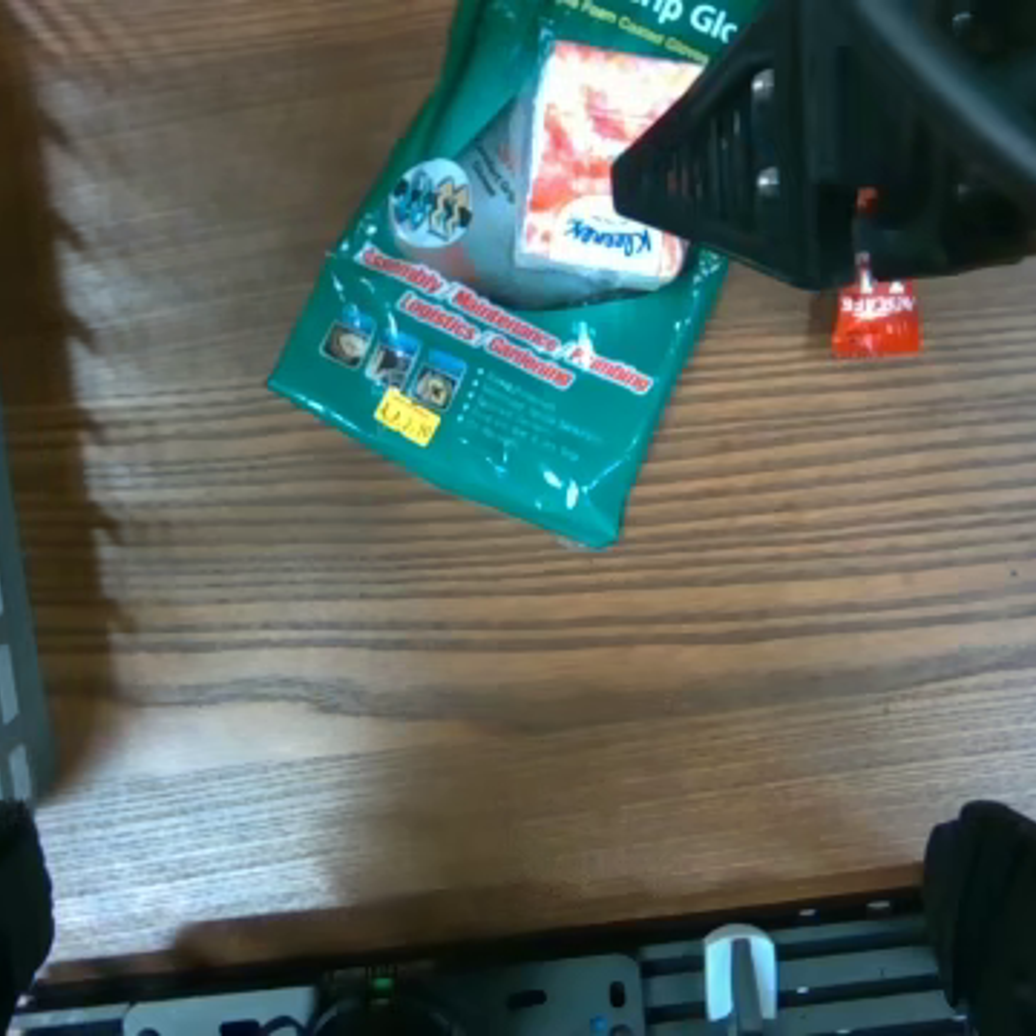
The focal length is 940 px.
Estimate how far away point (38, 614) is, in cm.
36.3
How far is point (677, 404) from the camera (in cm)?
35.6
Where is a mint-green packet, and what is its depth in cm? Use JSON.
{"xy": [493, 349], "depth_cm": 33.3}
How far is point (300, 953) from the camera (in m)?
0.378
